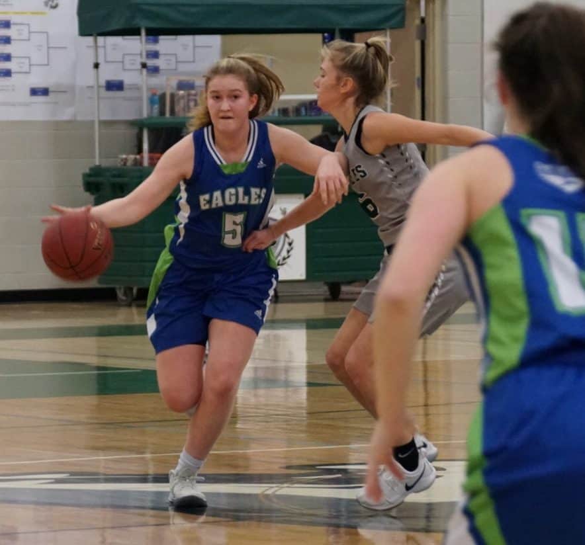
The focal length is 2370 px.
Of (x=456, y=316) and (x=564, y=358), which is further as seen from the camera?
(x=456, y=316)

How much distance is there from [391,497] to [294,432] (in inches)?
107

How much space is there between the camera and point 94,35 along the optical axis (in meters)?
22.2

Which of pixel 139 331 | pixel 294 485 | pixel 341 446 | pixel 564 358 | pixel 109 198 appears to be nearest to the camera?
pixel 564 358

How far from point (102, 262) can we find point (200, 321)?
0.60 m

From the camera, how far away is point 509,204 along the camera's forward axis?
3.47 meters

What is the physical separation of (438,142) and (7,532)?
215 centimetres

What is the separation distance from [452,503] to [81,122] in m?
15.7

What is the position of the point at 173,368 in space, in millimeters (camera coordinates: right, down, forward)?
(-413, 333, 8194)

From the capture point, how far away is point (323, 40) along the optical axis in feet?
78.7

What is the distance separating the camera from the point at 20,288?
2324 centimetres

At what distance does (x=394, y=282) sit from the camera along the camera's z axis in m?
3.35

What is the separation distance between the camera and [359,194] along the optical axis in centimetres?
891

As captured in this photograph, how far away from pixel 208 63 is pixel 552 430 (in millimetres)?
20368

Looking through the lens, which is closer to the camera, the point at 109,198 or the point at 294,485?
the point at 294,485

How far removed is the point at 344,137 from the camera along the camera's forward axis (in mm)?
8915

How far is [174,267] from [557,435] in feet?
17.2

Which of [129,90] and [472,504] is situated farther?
[129,90]

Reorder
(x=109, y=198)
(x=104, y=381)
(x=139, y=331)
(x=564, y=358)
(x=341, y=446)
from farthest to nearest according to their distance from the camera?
(x=109, y=198)
(x=139, y=331)
(x=104, y=381)
(x=341, y=446)
(x=564, y=358)

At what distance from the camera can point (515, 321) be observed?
3.45m

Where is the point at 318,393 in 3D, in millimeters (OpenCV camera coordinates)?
(143, 662, 13005)

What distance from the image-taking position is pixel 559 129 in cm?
358

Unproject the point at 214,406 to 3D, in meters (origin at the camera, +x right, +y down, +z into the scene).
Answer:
(-0.27, 0.46, 8.12)
